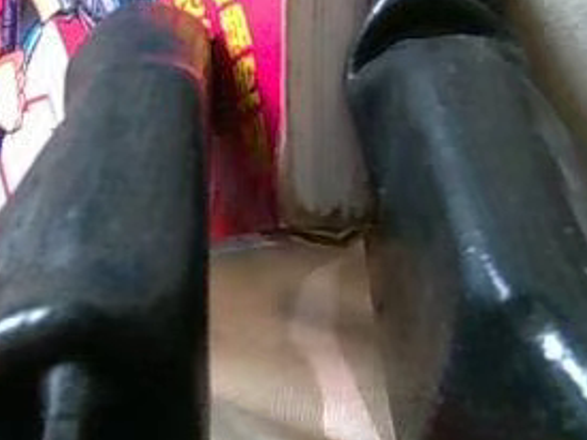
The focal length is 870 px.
> Tell me how far into the scene point (252, 67) sits, measured from the camera. [mm]
around 89 mm
> Tell me how far into the scene point (129, 159) sits, measured from the camera. [mm]
around 62 mm
> Tell me how far into the scene point (402, 67) sits, measured from the camera. [mm]
around 80 mm
